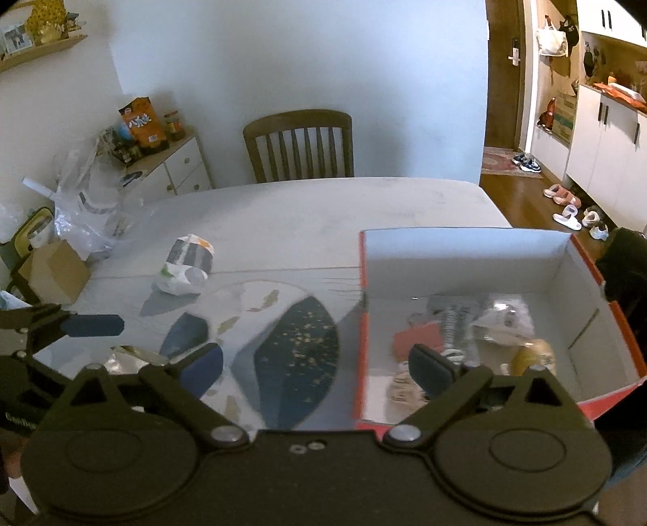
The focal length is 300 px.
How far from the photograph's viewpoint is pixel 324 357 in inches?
13.38

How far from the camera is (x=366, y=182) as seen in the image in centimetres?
62.4

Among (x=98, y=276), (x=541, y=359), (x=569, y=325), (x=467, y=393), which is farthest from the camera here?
(x=98, y=276)

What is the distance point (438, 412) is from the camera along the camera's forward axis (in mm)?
62

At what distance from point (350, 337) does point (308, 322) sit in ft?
0.19

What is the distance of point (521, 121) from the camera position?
2.17 metres

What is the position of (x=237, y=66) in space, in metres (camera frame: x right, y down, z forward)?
(-0.321, -0.857, 0.988)

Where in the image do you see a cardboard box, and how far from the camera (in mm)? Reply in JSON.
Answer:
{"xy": [57, 271], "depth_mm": 432}

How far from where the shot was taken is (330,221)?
533 millimetres

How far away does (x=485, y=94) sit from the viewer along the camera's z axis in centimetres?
94.6

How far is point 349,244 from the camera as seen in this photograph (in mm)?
480

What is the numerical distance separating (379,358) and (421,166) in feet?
3.79

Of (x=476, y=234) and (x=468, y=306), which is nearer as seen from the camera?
(x=476, y=234)

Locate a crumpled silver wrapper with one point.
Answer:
(134,356)

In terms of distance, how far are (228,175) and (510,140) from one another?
2783mm

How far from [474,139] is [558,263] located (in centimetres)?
106.1

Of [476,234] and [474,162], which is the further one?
[474,162]

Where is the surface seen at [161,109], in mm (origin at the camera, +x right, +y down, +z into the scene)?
(-725, -780, 1113)

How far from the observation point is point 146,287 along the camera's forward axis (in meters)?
0.48
